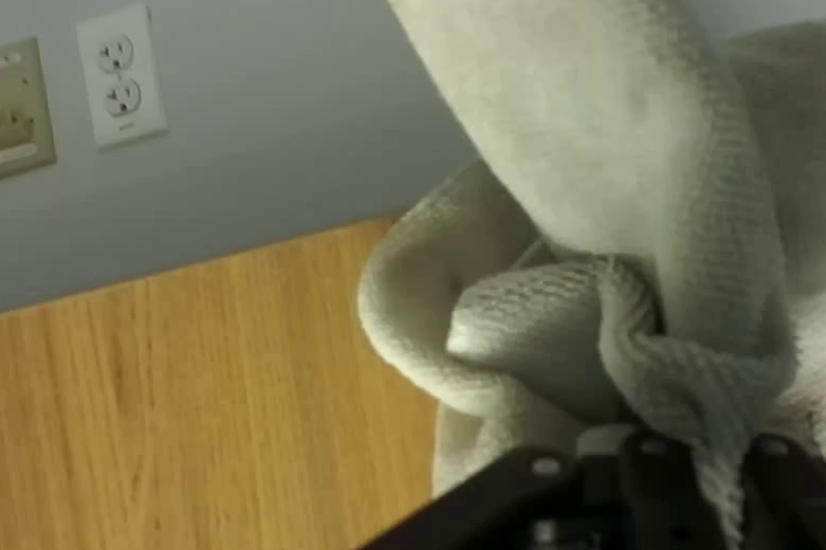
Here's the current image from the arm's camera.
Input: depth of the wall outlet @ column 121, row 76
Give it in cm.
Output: 67.9 centimeters.
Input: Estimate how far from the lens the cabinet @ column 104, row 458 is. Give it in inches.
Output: 9.3 inches.
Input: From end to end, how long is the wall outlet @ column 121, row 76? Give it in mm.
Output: 118 millimeters.
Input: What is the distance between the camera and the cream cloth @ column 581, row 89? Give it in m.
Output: 0.148 meters.
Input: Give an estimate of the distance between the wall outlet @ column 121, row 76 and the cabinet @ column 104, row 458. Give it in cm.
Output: 55.4 centimeters.
